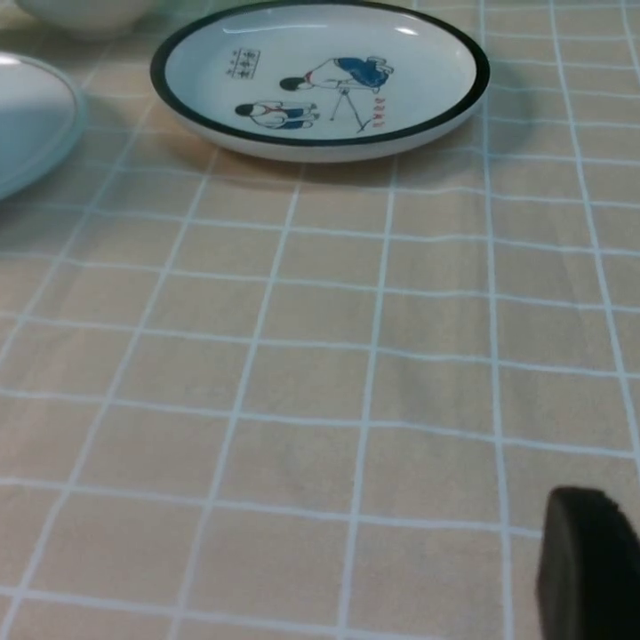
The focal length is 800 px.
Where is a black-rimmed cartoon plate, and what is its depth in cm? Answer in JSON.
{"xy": [309, 81], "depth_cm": 48.6}
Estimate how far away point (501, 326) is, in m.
0.337
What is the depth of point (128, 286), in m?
0.353
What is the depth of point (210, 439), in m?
0.291
